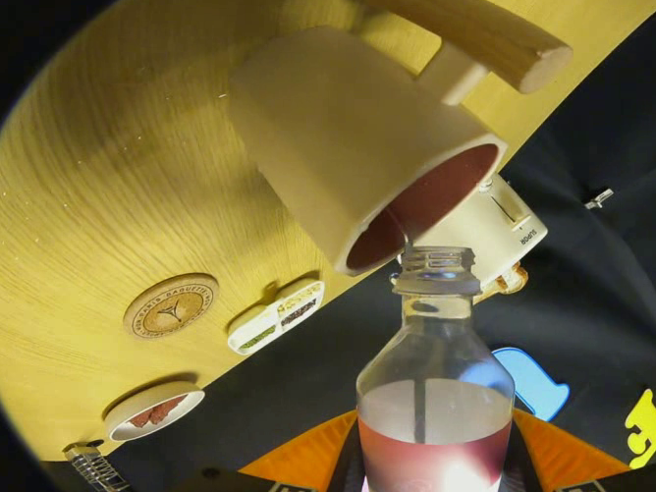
small white gadget visible:
YES.
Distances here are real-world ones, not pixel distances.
pixel column 480, row 431–pixel column 464, row 187 distance:
11.9 cm.
